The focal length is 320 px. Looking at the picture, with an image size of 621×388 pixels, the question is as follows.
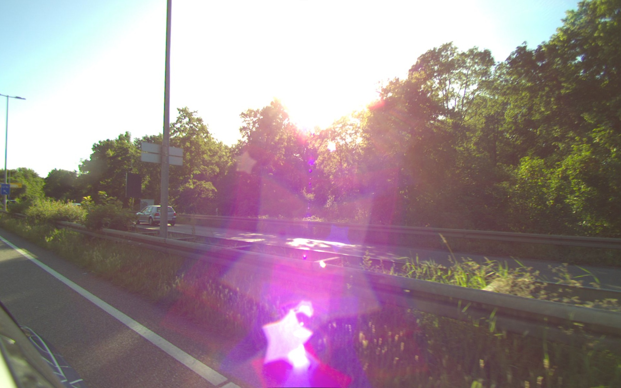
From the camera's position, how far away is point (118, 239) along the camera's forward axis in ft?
27.5

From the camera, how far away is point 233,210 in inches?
1153

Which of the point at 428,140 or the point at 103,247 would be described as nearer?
the point at 103,247

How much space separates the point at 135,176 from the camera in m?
40.1

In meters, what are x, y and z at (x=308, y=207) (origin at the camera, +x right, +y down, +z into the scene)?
(0.21, 1.08, 24.99)

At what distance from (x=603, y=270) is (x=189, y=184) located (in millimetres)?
41361

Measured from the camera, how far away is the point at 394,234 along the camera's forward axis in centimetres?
1402

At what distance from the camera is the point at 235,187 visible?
30.3 metres

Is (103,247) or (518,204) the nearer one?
(103,247)

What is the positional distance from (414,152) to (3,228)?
2304 centimetres

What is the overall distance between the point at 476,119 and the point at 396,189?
86.8 ft

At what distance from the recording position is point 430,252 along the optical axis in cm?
1175

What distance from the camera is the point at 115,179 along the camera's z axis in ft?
145

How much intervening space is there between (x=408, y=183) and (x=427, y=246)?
6.60 metres

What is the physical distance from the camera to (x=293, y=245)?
12771 mm

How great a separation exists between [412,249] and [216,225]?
14.8m

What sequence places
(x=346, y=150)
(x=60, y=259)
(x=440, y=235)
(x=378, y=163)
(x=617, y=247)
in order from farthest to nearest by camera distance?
(x=346, y=150)
(x=378, y=163)
(x=440, y=235)
(x=617, y=247)
(x=60, y=259)

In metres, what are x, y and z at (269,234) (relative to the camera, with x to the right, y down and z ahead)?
(-2.03, 2.27, 18.03)

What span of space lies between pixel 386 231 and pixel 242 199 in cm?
1747

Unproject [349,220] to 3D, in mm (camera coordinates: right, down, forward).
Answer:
(2359, 1427, 17332)

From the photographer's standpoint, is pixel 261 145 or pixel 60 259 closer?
pixel 60 259

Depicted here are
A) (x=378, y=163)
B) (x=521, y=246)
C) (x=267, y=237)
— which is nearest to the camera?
(x=521, y=246)

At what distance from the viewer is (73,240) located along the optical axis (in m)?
9.72
